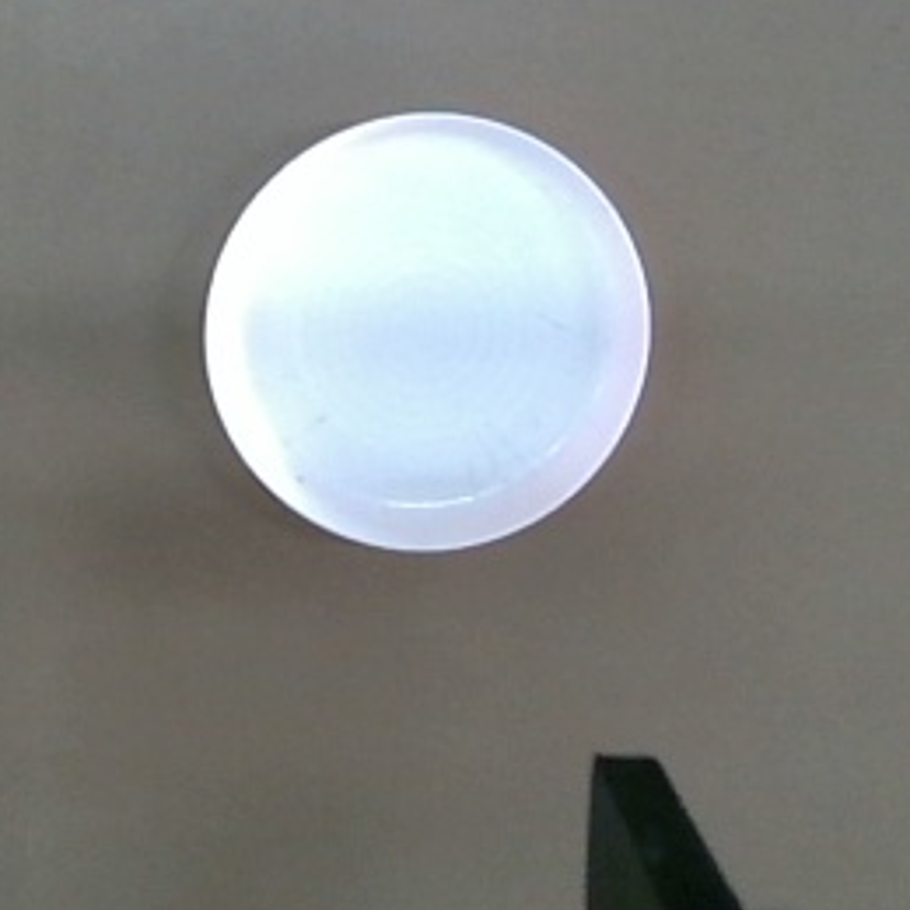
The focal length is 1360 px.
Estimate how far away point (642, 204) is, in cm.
57.4
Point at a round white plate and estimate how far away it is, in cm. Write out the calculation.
Pixel: (428, 306)
Endpoints: (208, 330), (649, 330)
Size in pixels = 649 - 208 = 441 px
True size ≈ 18.4 cm
Distance = focal length × true size / size in pixels = 1360 × 18.4 / 441 = 56.7 cm
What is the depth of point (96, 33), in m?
0.559
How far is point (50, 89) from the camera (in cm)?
56.2
